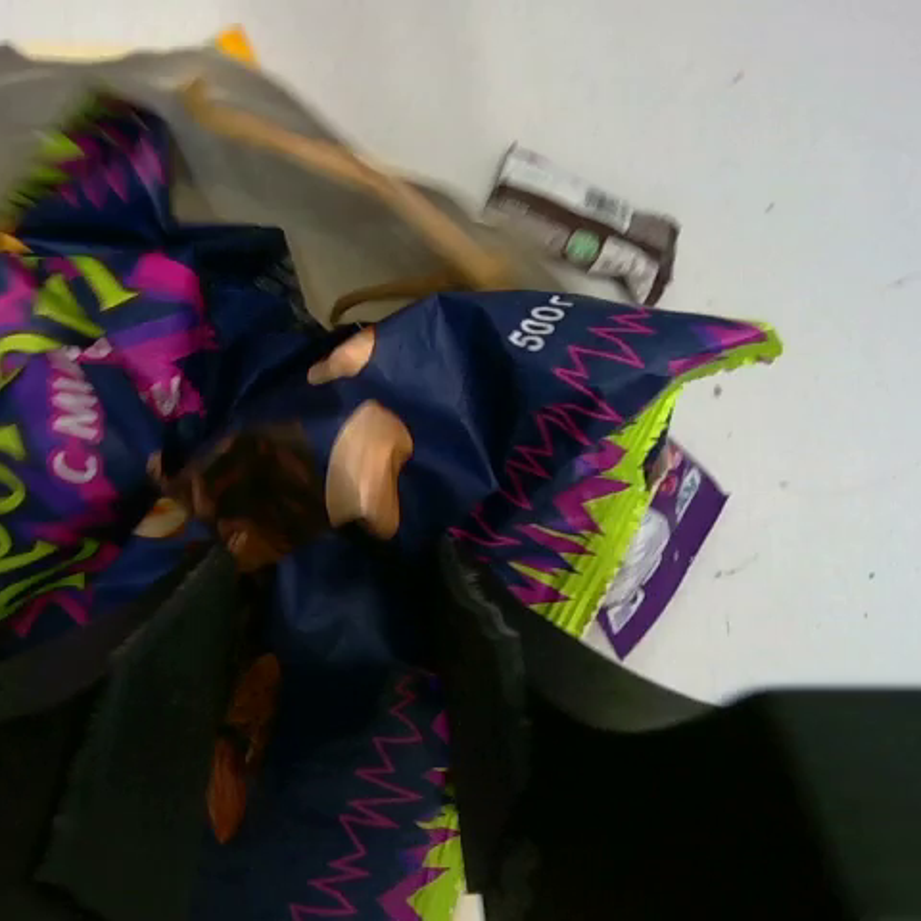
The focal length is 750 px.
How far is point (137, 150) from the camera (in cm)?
15.1
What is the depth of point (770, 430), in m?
0.472
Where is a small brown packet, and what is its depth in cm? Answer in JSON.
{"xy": [584, 225], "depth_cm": 42.9}
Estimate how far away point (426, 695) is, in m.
0.132
